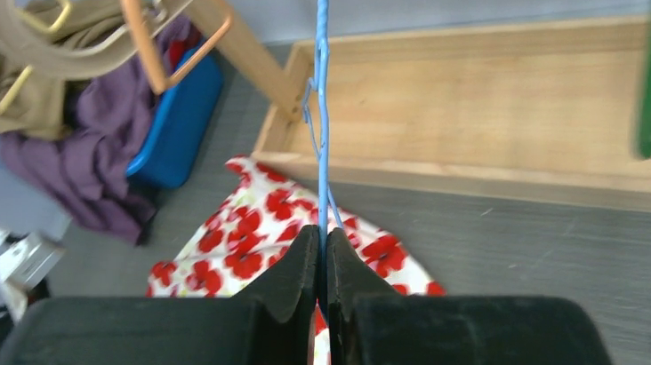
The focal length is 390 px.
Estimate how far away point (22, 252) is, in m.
0.331
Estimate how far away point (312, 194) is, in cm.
57.3
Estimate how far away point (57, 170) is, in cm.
59.7
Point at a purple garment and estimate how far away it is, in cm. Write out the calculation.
Position in the image: (75, 166)
Opposite edges: (74, 117), (143, 230)
Apparent size = sqrt((143 - 74)^2 + (230 - 117)^2) = 132 px
True size ≈ 20.9 cm
Depth = focal length * true size / apparent size = 390 * 20.9 / 132 = 61.7 cm
